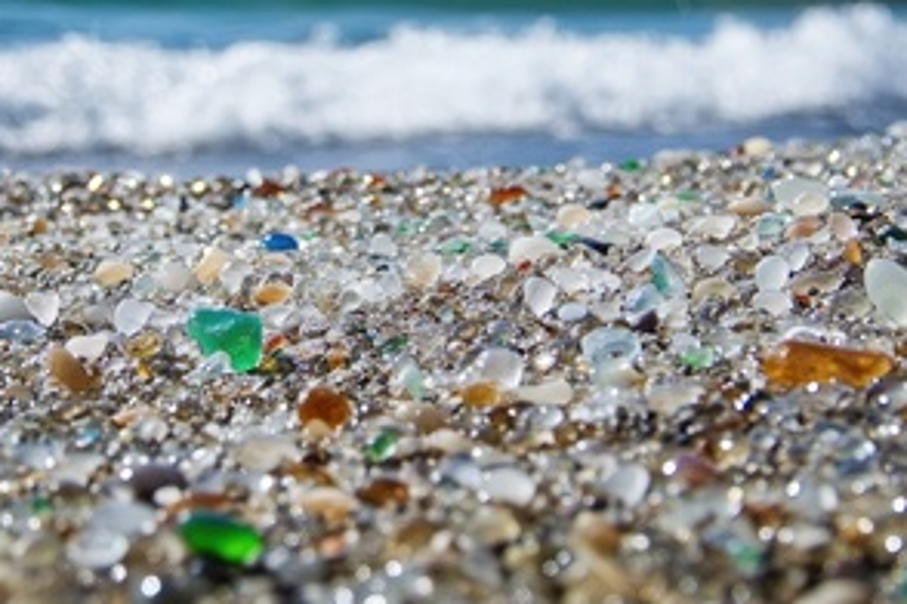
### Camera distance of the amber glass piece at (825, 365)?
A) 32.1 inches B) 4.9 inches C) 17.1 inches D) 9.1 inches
C

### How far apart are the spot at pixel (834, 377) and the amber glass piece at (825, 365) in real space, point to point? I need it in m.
0.004 meters.

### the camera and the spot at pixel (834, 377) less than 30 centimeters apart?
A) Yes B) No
B

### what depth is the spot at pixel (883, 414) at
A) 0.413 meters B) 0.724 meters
A

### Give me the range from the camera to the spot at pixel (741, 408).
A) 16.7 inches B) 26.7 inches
A

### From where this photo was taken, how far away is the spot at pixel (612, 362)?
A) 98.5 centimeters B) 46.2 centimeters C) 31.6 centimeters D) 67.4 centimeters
B

